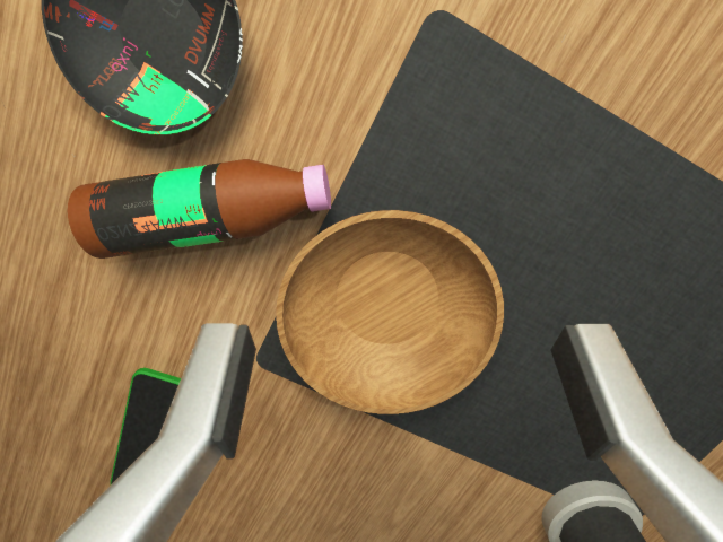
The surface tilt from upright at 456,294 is 56 deg.
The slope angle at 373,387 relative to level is 51 deg.
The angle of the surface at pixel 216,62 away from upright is 57 deg.
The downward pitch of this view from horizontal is 69 deg.
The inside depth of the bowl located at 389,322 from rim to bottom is 0.038 meters.
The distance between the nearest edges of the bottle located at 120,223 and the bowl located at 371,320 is 0.011 meters.
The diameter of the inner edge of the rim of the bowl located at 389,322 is 0.153 meters.
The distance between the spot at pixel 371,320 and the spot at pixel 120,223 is 0.192 meters.
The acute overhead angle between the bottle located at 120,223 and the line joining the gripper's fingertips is 8 deg.
